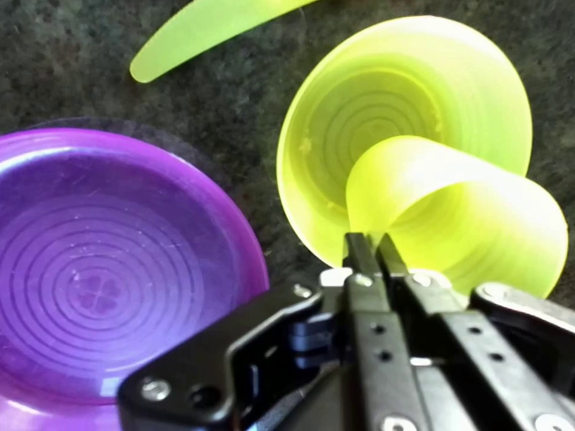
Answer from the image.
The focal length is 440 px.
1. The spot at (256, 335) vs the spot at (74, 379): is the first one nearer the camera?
Yep.
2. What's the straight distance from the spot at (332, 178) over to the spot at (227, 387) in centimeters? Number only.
15.6
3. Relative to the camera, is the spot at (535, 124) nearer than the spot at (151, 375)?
Nope.
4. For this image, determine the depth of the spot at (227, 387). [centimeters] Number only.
8.7
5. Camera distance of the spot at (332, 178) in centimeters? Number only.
23.0
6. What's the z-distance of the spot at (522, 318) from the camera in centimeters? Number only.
11.0
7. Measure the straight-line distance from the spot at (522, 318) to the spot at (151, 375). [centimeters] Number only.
8.9
